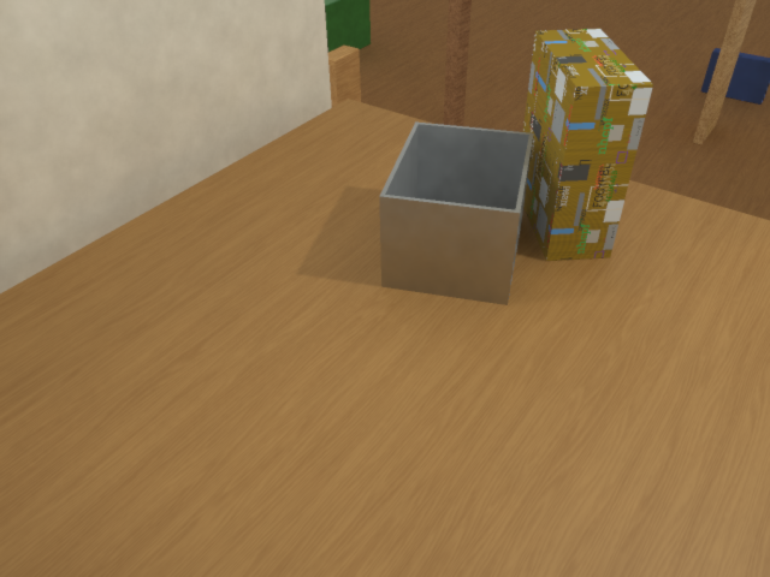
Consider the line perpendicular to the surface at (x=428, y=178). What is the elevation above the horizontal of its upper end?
0 degrees
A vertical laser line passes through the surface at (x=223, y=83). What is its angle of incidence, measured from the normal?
90 degrees
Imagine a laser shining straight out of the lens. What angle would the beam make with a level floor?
39 degrees
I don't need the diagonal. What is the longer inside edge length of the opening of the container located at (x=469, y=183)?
19.7 centimetres
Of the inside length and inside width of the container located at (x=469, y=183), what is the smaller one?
15.7 centimetres
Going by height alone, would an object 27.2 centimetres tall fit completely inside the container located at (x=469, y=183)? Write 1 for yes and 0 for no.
0
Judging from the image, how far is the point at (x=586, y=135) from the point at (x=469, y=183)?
22.0 centimetres
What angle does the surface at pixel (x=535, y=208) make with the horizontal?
90 degrees
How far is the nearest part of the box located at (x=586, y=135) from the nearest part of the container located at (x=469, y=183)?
0.9 centimetres
